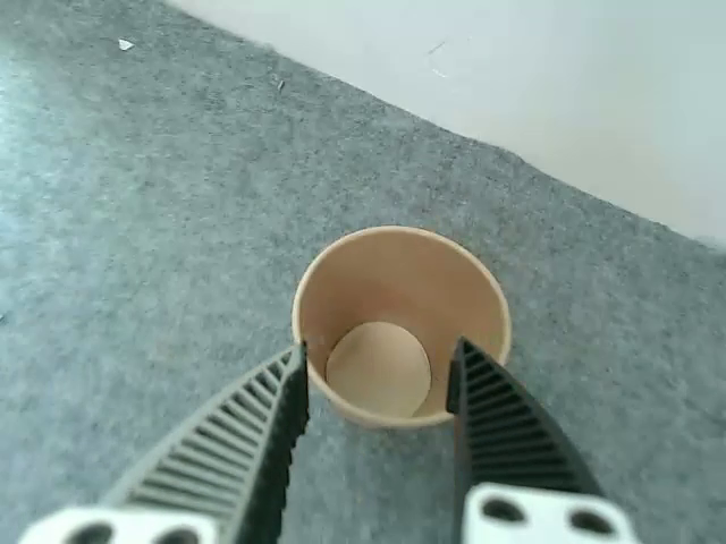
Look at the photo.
**Would the cup seen at (396, 329) be farther from the viewpoint than the spot at (539, 144)? True or false?**
false

**Report the depth difference of the white wall seen at (511, 68) with respect to the spot at (1, 427). [centimetres] Number only.**
5.1

**Compute the depth of the spot at (668, 160) in camera coordinates. [centimetres] Number only.**
28.7

**What's the distance between the cup seen at (396, 329) and the white wall seen at (511, 68) in centimetres? Number only.**
15.3

